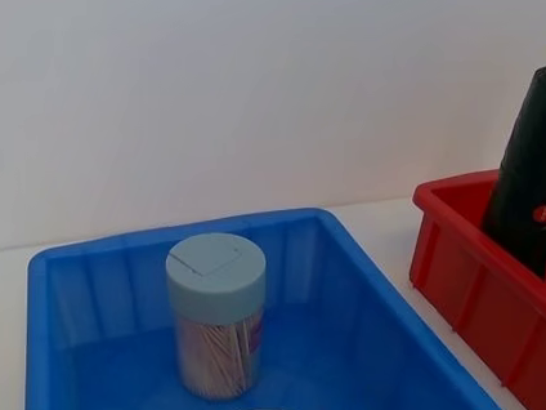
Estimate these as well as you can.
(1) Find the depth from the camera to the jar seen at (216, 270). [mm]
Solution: About 234 millimeters
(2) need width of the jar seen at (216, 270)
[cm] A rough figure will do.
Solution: About 4 centimeters
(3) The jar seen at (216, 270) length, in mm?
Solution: About 87 millimeters
